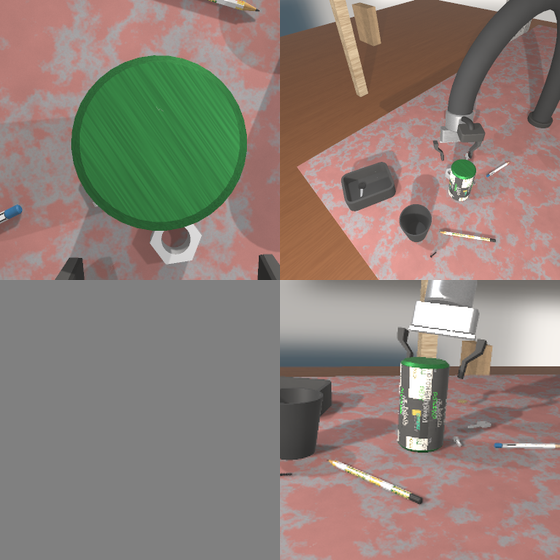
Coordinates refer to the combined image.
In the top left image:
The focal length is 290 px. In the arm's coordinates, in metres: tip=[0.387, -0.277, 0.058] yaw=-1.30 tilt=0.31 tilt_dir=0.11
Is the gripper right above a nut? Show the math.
Nut: pixel (179, 251)
Going straight down, the gripper lands at: (164, 225)
Gap right in the picture ~ 0.010 m
Gap up in the picture ~ -0.016 m
Picture right, in the arm's axes = (cos(yaw), sin(yaw)) = (cos(-1.30), sin(-1.30)) = (0.267, -0.964)
Picture up, in the arm's axes = (-sin(yaw), cos(yaw)) = (0.964, 0.267)
Move = gap right * picture right + gap up * picture up = 0.010 * (0.267, -0.964) + (-0.016) * (0.964, 0.267) = (-0.013, -0.014) m
Goal = tip + move = (0.387, -0.277) + (-0.013, -0.014) = (0.374, -0.291) m
Distance to move = sqrt((-0.013)**2 + (-0.014)**2) = 0.019 m
Lined up (within 0.02 m)? 0.019 < 0.02, so yes
